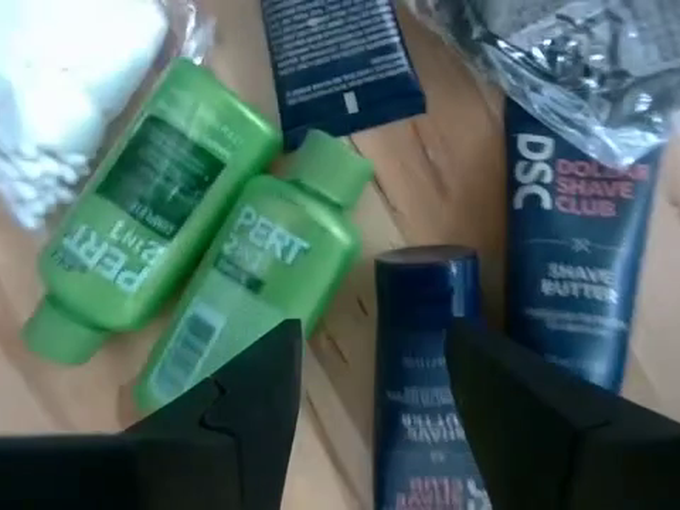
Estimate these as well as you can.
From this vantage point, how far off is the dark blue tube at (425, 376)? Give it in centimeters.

12.9 cm

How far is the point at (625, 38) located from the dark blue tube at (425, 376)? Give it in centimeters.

10.5 cm

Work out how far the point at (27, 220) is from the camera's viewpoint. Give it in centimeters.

14.7 cm

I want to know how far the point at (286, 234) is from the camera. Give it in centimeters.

12.7 cm

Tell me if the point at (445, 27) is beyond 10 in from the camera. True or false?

false

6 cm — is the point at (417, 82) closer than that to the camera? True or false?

false

